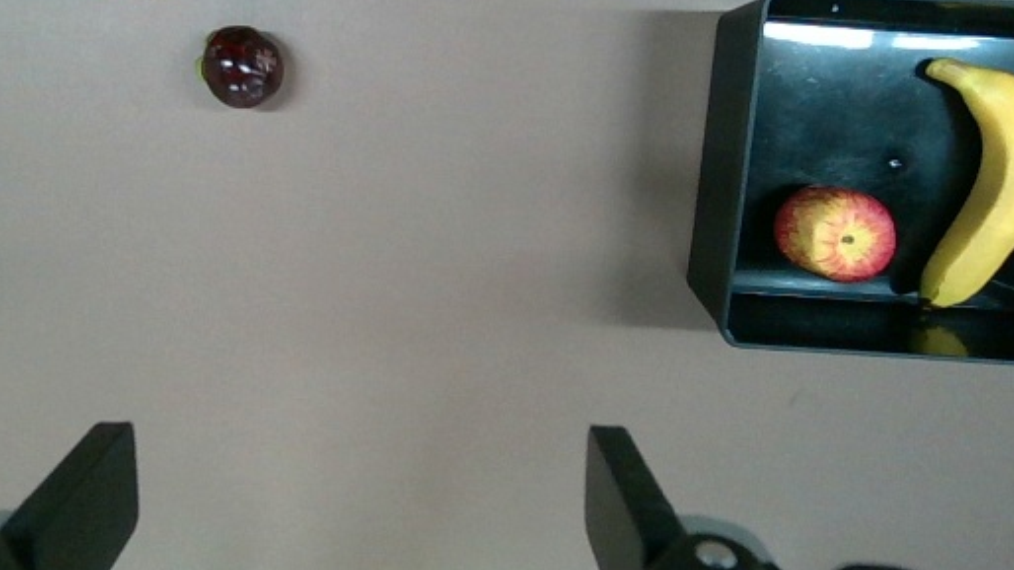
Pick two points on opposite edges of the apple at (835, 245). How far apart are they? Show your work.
Physical size: about 6.7 cm
Edge pixels: (835, 188), (835, 281)
Size in the image = 281 - 188 = 93 px
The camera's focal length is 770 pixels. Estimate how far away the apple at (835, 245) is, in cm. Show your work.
Depth = focal length * physical size / size in the image = 770 * 6.7 / 93 = 55.5 cm
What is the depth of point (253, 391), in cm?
64.2
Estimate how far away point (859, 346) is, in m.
0.517
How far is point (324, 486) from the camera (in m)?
0.653
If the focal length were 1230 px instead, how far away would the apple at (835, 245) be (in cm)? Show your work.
Depth = focal length * physical size / size in the image = 1230 * 6.7 / 93 = 88.6 cm
